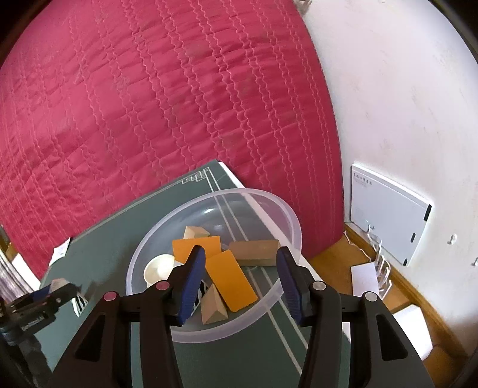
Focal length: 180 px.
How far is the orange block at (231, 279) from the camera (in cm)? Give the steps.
Actual span: about 2.9 cm
Edges: (216, 288), (243, 272)
Apparent span = sqrt((243 - 216)^2 + (288 - 272)^2) = 31 px
Distance = focal length * actual span / apparent span = 180 * 2.9 / 31 = 16.8 cm
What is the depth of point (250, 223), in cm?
26.3
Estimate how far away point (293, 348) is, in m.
0.111
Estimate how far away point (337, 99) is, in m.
0.570
